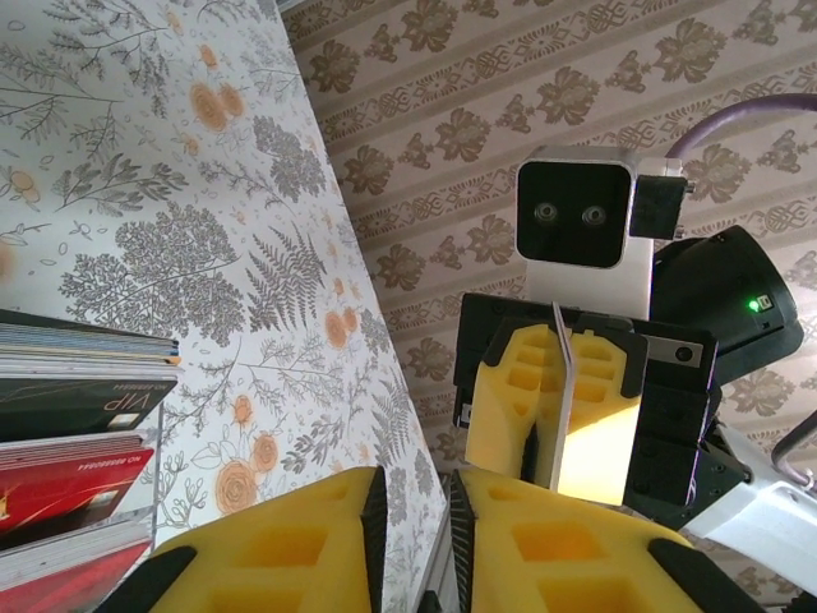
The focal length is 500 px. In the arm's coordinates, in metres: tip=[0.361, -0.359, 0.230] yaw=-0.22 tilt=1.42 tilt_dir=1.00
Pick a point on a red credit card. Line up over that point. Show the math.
Red credit card: pixel (38, 492)
Going straight down, the gripper lands: left of the image
Gap right in the image ~ 0.018 m
Gap up in the image ~ 0.033 m
Image right, in the arm's axes = (cos(yaw), sin(yaw)) = (cos(-0.22), sin(-0.22)) = (0.976, -0.218)
Image up, in the arm's axes = (-sin(yaw), cos(yaw)) = (0.218, 0.976)
Move = gap right * image right + gap up * image up = 0.018 * (0.976, -0.218) + 0.033 * (0.218, 0.976) = (0.025, 0.028) m
Target = tip + move = (0.361, -0.359) + (0.025, 0.028) = (0.386, -0.331) m
Distance to move = sqrt(0.025**2 + 0.028**2) = 0.038 m
Lined up before the move (within 0.02 m)? 0.038 >= 0.02, so no
